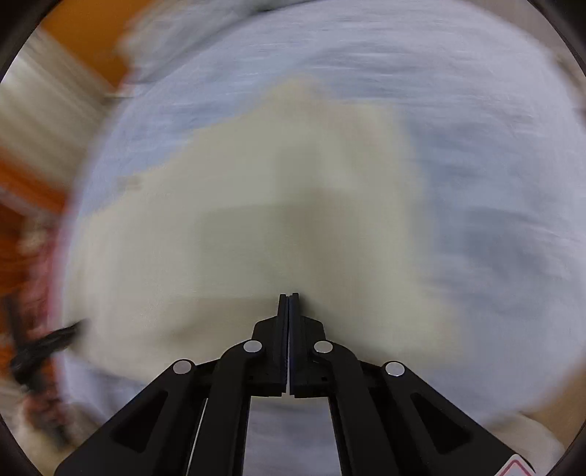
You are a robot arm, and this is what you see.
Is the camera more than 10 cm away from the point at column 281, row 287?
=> yes
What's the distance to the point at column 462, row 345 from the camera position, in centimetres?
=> 10.5 cm
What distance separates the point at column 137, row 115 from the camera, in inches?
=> 21.1 in
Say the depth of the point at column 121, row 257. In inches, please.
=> 9.5 in
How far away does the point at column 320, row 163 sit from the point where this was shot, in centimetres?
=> 18.9 cm
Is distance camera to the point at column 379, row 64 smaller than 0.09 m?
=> no
